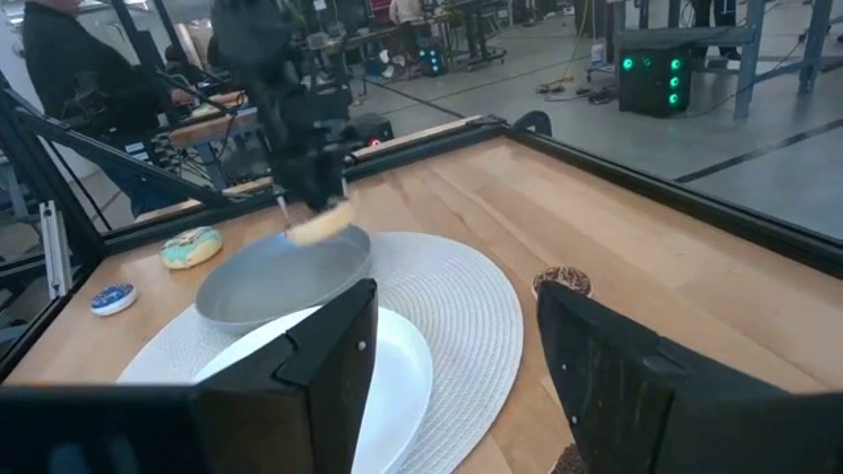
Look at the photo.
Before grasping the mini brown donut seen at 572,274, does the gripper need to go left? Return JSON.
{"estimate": false}

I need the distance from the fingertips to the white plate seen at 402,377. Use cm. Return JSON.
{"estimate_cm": 21.8}

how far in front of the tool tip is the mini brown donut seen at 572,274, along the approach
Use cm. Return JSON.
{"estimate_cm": 23.6}

